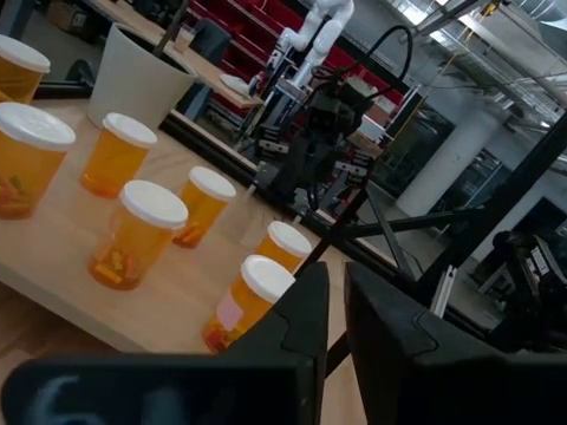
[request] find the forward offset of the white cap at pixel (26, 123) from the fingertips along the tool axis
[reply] Roughly 5.5 in.
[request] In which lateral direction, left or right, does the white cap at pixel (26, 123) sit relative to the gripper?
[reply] Hmm, left.
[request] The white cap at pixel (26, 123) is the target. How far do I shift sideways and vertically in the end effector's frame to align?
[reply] Move 7.2 in left and 1.2 in up.
